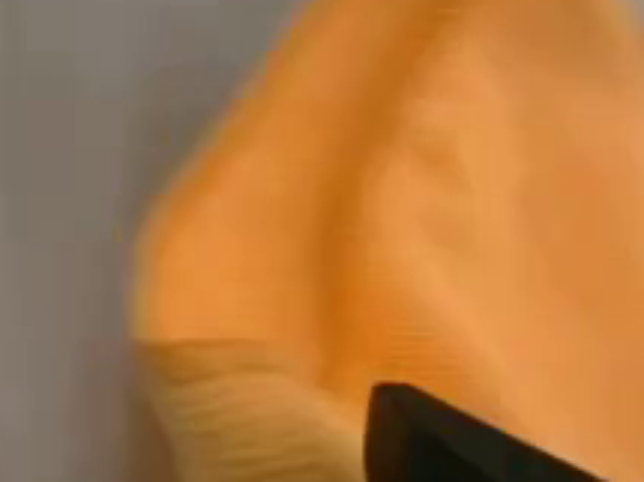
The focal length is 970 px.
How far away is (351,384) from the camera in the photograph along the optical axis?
0.514ft

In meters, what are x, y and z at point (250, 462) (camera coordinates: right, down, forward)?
(-0.010, 0.031, 0.135)

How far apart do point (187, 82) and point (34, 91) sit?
1.41 inches

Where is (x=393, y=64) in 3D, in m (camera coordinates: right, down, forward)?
(0.012, -0.032, 0.185)

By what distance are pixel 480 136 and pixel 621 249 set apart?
0.106 ft

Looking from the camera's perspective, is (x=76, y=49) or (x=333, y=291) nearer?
(x=333, y=291)

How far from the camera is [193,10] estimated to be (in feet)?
0.78

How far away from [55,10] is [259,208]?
9.4 centimetres

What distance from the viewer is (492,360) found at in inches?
6.44

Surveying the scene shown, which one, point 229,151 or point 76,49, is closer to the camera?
point 229,151

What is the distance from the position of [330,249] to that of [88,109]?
70 millimetres

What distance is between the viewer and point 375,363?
0.521ft

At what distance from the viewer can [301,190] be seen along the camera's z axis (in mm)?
165

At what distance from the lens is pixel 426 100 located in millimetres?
187

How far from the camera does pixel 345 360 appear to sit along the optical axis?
0.521 ft

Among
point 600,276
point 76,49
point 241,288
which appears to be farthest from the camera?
point 76,49

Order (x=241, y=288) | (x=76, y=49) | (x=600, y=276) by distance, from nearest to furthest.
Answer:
1. (x=241, y=288)
2. (x=600, y=276)
3. (x=76, y=49)

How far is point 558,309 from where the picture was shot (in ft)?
0.60

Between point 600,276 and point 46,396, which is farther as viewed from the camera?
point 600,276

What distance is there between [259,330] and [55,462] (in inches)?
1.61

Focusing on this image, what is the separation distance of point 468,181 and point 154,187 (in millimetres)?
60

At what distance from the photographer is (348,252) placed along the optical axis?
166 millimetres

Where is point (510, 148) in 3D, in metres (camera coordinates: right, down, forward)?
(0.033, -0.017, 0.194)
